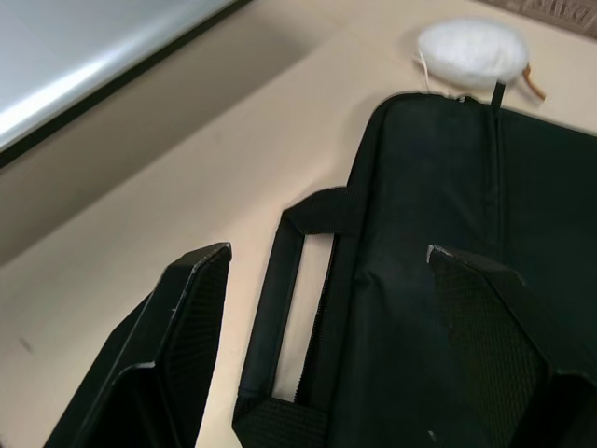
When the spot at (329, 20) and the spot at (358, 339) are compared by distance to the camera, the closer is the spot at (358, 339).
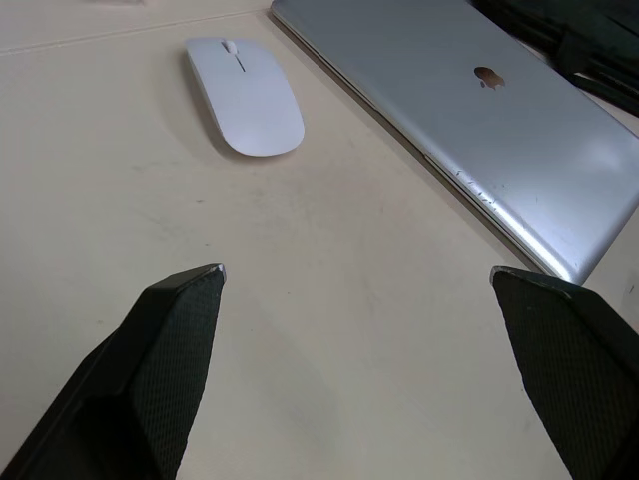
When the spot at (600, 236) and the spot at (139, 342) are compared by distance to the camera, the closer is the spot at (139, 342).
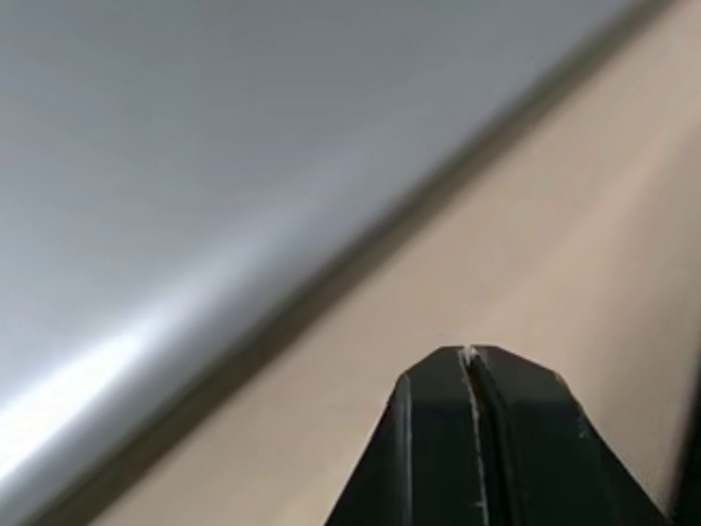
When the spot at (73, 373) and the spot at (407, 155) are compared by distance to the camera, the closer is the spot at (73, 373).
